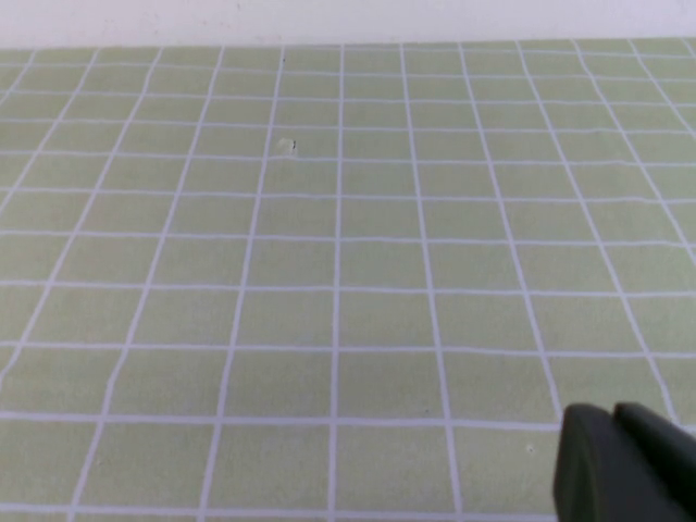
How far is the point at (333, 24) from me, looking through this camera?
around 56.8 centimeters
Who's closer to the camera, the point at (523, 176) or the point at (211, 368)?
the point at (211, 368)
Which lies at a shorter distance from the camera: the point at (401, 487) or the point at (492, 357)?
the point at (401, 487)
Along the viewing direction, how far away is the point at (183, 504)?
around 26.6 centimeters
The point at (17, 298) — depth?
around 34.6 centimeters
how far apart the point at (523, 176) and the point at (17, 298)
around 31.2 centimeters
